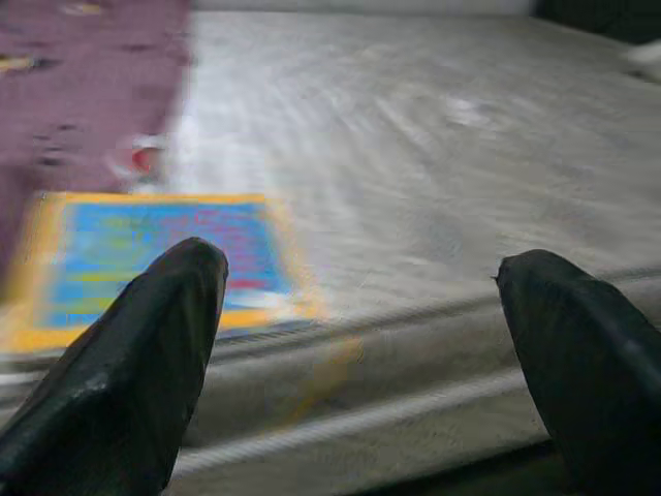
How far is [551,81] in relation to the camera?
89.8 cm

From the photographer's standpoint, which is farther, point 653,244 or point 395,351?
point 653,244

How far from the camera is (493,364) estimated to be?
0.338m

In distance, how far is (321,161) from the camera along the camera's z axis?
20.41 inches

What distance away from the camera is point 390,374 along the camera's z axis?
31.5cm

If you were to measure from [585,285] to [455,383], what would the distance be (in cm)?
28.3

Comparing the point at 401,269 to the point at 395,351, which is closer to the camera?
the point at 395,351

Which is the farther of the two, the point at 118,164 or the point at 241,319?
the point at 118,164

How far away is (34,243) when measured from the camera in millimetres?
312

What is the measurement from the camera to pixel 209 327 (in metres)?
0.090

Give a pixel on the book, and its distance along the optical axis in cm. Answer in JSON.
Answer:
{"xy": [114, 248], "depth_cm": 32.6}

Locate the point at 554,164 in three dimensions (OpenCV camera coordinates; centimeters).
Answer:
(29.6, -10.3, 55.1)

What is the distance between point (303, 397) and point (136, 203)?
0.744ft

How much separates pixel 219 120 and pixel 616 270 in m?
0.517

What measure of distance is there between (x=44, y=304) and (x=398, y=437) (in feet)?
0.929

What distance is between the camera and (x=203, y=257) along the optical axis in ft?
0.293

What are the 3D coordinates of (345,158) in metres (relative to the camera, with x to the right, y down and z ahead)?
(0.020, -0.107, 0.530)

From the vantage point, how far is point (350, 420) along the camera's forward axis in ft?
1.043
